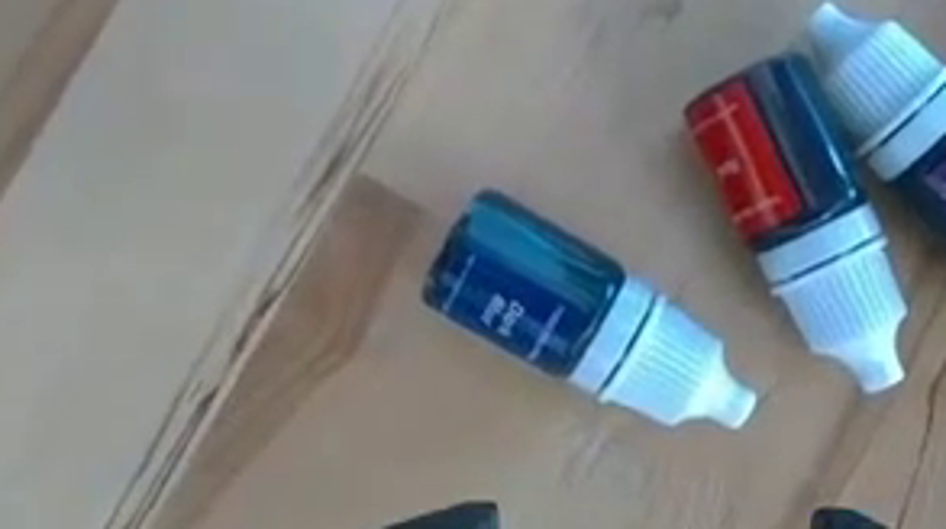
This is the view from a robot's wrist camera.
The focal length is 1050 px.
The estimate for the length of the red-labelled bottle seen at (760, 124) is 49 mm.
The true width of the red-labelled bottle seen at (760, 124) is 16 mm.
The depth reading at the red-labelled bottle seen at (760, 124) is 147 mm.
